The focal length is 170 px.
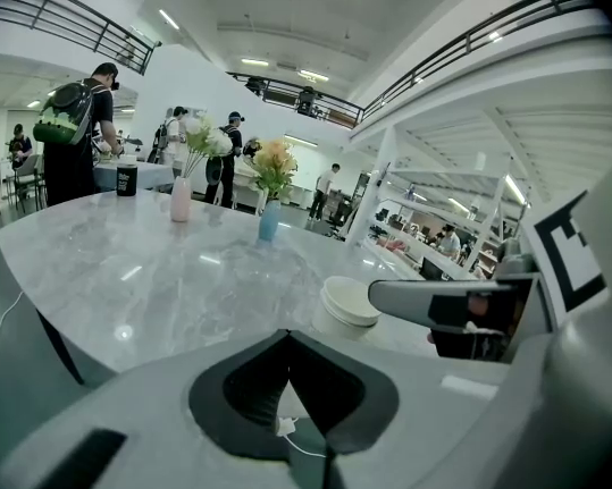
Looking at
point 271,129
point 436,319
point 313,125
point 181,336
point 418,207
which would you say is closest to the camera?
point 436,319

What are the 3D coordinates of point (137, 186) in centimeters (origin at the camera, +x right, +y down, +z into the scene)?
(-128.8, -46.2, 93.7)

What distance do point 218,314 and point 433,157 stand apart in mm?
4528

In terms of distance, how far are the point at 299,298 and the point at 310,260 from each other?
187mm

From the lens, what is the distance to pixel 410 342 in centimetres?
29.0

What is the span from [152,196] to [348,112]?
19.202ft

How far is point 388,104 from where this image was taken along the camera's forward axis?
8.089 ft

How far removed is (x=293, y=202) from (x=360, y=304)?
5.795 metres

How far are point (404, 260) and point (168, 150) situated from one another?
15.801ft

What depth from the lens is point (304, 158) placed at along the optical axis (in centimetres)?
516.7

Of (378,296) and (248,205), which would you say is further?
(248,205)

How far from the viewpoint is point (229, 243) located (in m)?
0.414

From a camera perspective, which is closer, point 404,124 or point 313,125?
point 404,124

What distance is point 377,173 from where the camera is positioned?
2.727m

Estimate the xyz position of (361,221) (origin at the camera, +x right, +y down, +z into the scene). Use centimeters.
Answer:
(99.6, -40.6, 300.8)

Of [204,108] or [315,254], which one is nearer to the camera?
[315,254]

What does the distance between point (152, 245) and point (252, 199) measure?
339.2 cm

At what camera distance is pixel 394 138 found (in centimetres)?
257.5

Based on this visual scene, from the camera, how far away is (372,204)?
9.439 feet

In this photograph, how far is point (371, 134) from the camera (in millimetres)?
3313

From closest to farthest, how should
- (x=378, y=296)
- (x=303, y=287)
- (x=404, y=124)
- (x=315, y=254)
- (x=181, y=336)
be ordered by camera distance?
(x=378, y=296)
(x=181, y=336)
(x=303, y=287)
(x=315, y=254)
(x=404, y=124)

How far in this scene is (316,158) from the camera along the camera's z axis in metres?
5.190

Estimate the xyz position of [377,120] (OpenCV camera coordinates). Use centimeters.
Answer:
(154.3, -258.6, 305.4)
